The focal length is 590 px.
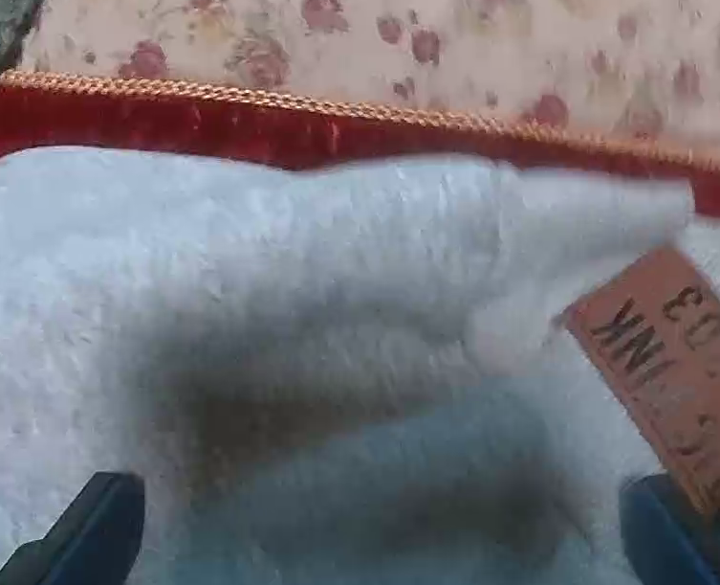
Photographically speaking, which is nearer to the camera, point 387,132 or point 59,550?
point 59,550

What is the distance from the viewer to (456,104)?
1.173 ft

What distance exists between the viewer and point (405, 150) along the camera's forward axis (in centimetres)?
35.2

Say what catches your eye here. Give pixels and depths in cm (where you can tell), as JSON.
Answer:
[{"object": "grey pants", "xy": [294, 433]}, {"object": "red floral bed cover", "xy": [199, 126], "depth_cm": 33.7}]

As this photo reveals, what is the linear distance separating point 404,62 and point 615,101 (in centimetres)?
14.8

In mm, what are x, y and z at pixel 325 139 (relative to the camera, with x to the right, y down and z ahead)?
(-21, -92, 347)

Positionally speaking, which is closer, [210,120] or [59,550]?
[59,550]

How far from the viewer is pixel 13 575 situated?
0.243 ft

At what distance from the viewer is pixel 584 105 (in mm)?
362

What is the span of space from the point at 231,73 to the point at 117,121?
3.01 inches

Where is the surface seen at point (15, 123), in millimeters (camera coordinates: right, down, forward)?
(-219, -108, 317)

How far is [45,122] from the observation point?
322mm

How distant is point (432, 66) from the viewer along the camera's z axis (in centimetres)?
34.9

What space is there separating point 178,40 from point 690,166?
1.181 ft

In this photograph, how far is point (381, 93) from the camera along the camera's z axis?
1.153ft

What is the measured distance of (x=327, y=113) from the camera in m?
0.347

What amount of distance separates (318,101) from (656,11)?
0.829 ft
